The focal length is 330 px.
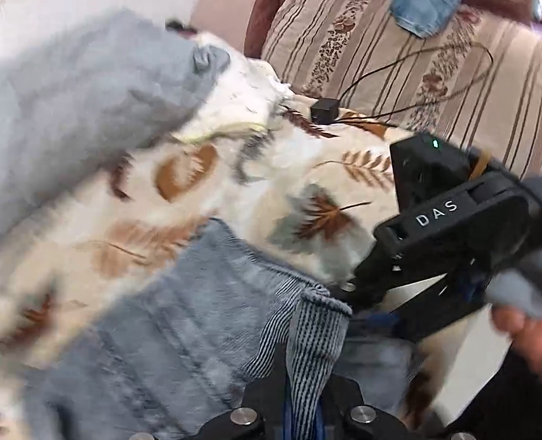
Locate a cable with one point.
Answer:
(374, 71)

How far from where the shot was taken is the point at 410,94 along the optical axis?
574 mm

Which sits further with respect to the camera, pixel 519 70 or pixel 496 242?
pixel 519 70

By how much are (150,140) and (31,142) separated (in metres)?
0.235

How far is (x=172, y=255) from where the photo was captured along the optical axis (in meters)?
0.345

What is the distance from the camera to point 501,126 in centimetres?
45.7

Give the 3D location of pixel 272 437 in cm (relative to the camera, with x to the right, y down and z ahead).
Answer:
(0.0, 5.3, 6.8)

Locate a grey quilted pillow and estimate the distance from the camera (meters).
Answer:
(47,115), 0.441 meters

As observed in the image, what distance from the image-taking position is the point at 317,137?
564 mm

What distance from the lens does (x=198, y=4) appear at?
96.9cm

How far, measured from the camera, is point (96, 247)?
376 millimetres

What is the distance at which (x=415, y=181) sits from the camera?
0.655 ft

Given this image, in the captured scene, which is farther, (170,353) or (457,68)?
(457,68)

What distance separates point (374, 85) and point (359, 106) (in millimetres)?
57

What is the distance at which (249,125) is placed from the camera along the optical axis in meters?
0.560

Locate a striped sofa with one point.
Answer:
(430, 61)

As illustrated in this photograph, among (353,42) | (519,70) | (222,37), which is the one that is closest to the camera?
(519,70)

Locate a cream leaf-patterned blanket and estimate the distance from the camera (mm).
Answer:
(170,200), 443 mm

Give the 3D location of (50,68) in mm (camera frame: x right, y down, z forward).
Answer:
(-427, -310, 479)

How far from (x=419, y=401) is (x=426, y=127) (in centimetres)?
50.2

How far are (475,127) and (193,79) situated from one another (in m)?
0.523
